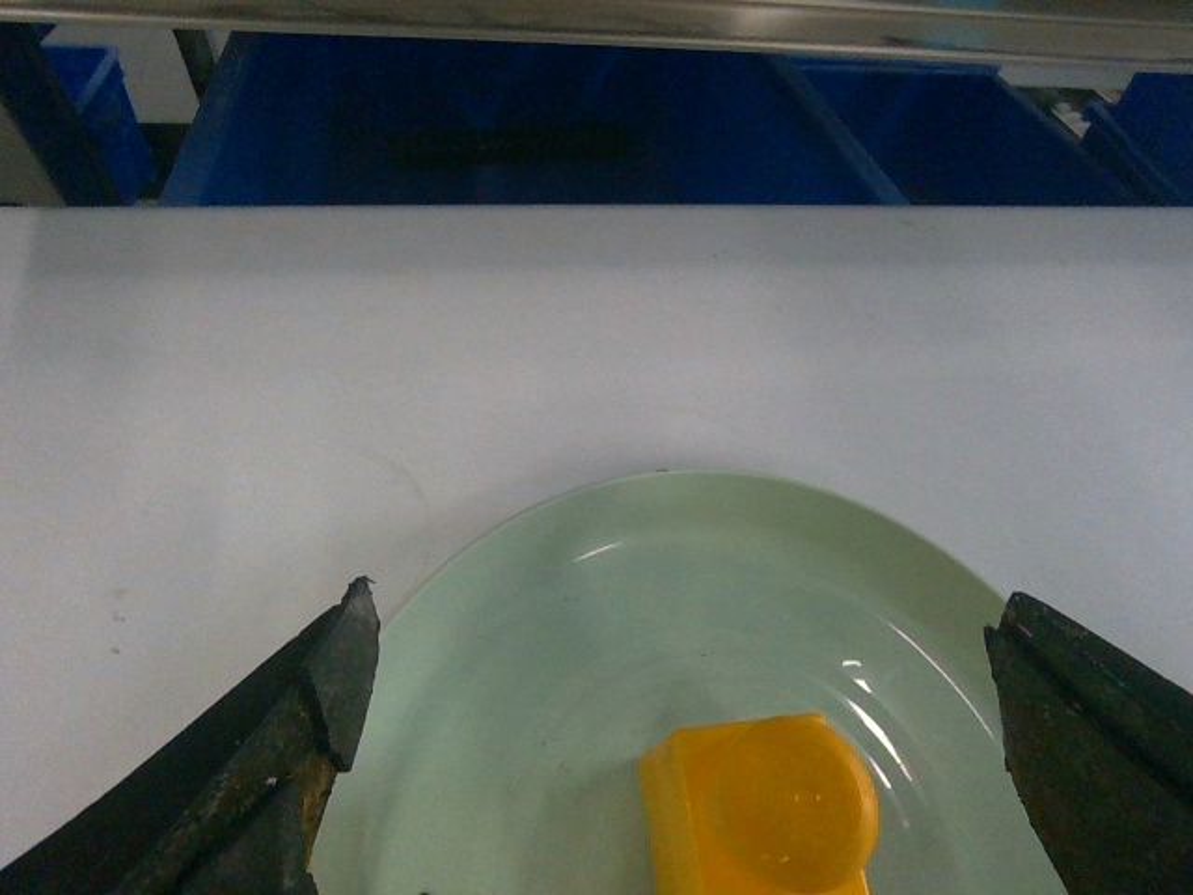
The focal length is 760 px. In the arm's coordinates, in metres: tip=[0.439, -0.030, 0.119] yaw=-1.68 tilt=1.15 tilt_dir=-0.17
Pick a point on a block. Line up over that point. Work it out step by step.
Block: at (767, 813)
Going straight down, the gripper lands at: (615, 776)
Error right in the picture ≈ 0.016 m
Error up in the picture ≈ -0.017 m
Picture right, in the arm's axes = (cos(yaw), sin(yaw)) = (cos(-1.68), sin(-1.68)) = (-0.109, -0.994)
Picture up, in the arm's axes = (-sin(yaw), cos(yaw)) = (0.994, -0.109)
Move = error right · picture right + error up · picture up = 0.016 · (-0.109, -0.994) + (-0.017) · (0.994, -0.109) = (-0.019, -0.014) m
New position = tip + move = (0.439, -0.030) + (-0.019, -0.014) = (0.420, -0.044) m
Length of the move = √((-0.019)² + (-0.014)²) = 0.024 m
Lined up already (within 0.02 m)? 0.024 ≥ 0.02, so no
